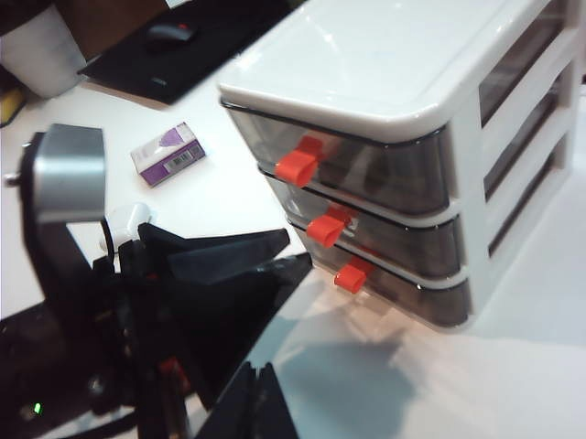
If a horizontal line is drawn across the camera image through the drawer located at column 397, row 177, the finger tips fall below it.
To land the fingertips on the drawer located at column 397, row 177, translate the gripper 4.8 centimetres to the right, 0.7 centimetres up and 9.3 centimetres forward.
